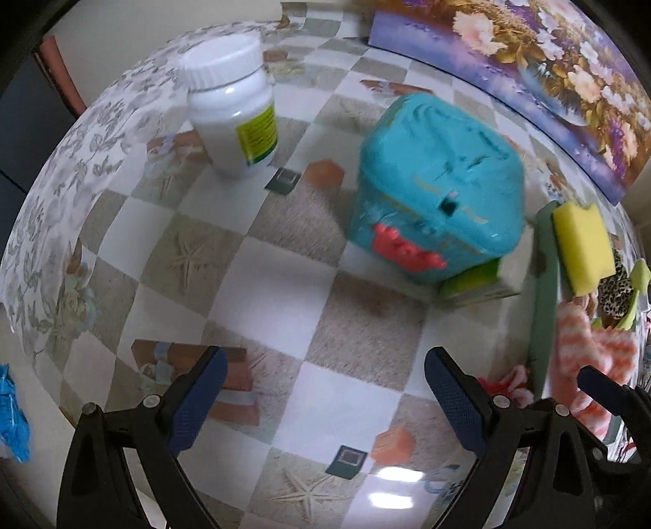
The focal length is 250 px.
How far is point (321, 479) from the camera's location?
4.88 inches

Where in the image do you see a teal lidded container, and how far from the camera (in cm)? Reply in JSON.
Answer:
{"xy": [435, 183], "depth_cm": 8.1}

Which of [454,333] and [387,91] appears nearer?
[454,333]

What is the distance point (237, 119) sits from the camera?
4.68 inches

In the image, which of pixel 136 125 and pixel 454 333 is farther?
pixel 136 125

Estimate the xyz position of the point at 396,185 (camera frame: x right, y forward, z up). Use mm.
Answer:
(27, 85, 35)

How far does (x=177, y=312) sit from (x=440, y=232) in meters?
0.161

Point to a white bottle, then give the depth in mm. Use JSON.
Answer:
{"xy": [236, 110], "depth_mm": 113}

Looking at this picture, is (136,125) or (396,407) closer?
(396,407)

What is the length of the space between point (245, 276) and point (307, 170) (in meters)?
0.093

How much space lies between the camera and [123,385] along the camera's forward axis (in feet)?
0.424

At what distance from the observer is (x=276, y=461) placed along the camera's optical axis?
0.414 ft

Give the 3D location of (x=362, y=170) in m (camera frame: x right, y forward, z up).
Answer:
(0.015, 0.094, 0.044)

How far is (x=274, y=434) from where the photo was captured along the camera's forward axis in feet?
0.430

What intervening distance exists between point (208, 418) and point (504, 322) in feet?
0.739

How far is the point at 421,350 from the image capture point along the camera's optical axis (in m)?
0.149

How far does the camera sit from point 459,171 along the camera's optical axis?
0.083 meters

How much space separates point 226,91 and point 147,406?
0.497 ft

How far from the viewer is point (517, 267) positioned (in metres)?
0.100
